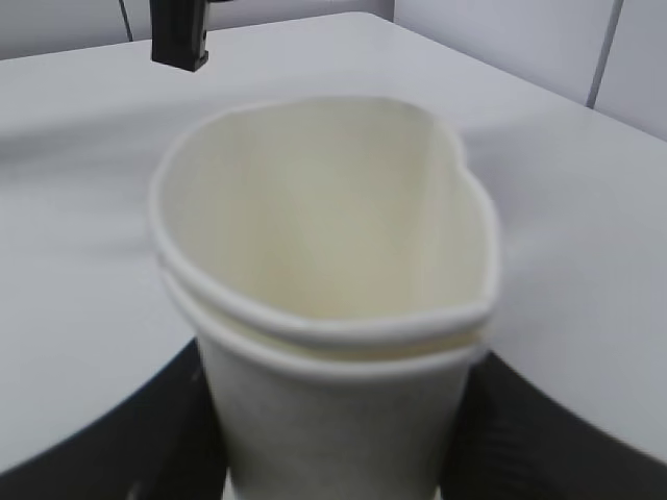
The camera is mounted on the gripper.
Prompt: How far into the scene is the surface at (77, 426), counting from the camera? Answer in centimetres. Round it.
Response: 20

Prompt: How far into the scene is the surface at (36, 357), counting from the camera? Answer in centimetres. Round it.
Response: 23

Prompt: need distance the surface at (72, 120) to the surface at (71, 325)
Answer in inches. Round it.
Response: 11

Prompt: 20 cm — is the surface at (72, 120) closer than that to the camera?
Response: No

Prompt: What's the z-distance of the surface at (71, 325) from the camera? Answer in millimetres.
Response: 244

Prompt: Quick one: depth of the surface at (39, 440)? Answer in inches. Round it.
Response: 8

